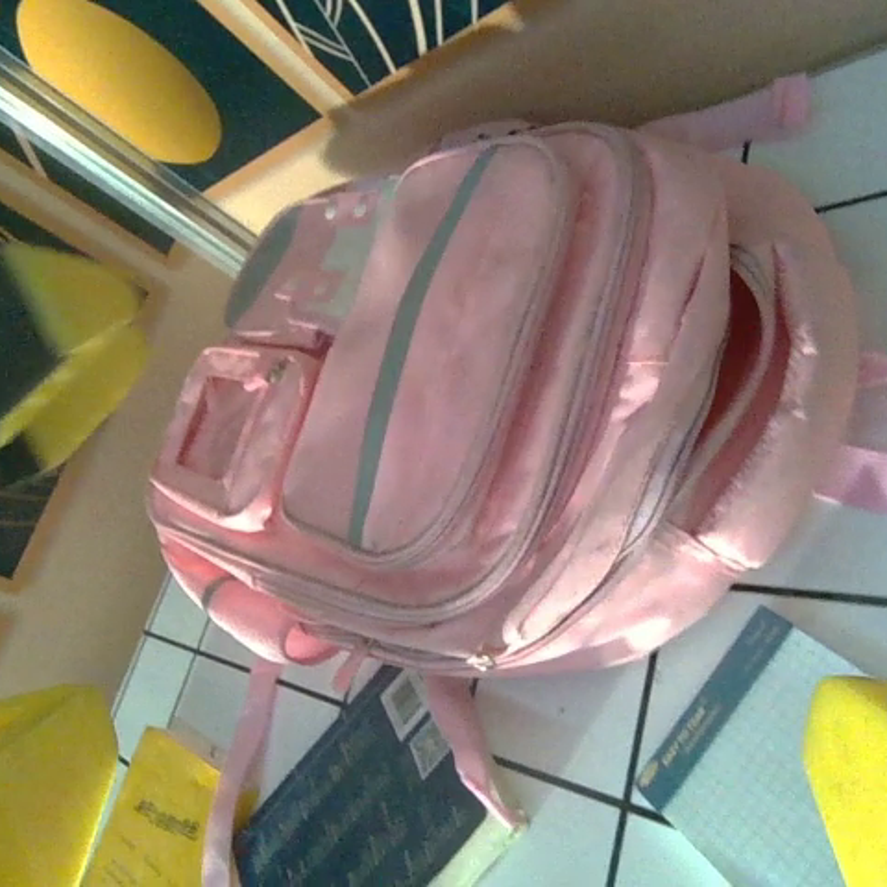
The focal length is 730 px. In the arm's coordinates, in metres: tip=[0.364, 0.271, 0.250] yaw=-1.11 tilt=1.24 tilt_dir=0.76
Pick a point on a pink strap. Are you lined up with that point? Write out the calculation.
Pink strap: pixel (470, 740)
Spot straight below the gripper: right of the picture
Error right in the picture ≈ -0.179 m
Error up in the picture ≈ 0.081 m
Picture right, in the arm's axes = (cos(yaw), sin(yaw)) = (cos(-1.11), sin(-1.11)) = (0.445, -0.896)
Picture up, in the arm's axes = (-sin(yaw), cos(yaw)) = (0.896, 0.445)
Move = error right × picture right + error up × picture up = -0.179 × (0.445, -0.896) + 0.081 × (0.896, 0.445) = (-0.007, 0.196) m
New position = tip + move = (0.364, 0.271) + (-0.007, 0.196) = (0.357, 0.467) m
Length of the move = √((-0.007)² + 0.196²) = 0.196 m
Lined up (within 0.02 m)? 0.196 ≥ 0.02, so no
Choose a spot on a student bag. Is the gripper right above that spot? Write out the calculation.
Student bag: pixel (496, 350)
Spot straight below the gripper: right of the picture
Error right in the picture ≈ -0.066 m
Error up in the picture ≈ 0.196 m
Picture right, in the arm's axes = (cos(yaw), sin(yaw)) = (cos(-1.11), sin(-1.11)) = (0.445, -0.896)
Picture up, in the arm's axes = (-sin(yaw), cos(yaw)) = (0.896, 0.445)
Move = error right × picture right + error up × picture up = -0.066 × (0.445, -0.896) + 0.196 × (0.896, 0.445) = (0.146, 0.146) m
New position = tip + move = (0.364, 0.271) + (0.146, 0.146) = (0.510, 0.417) m
Length of the move = √(0.146² + 0.146²) = 0.206 m
Lined up (within 0.02 m)? 0.206 ≥ 0.02, so no
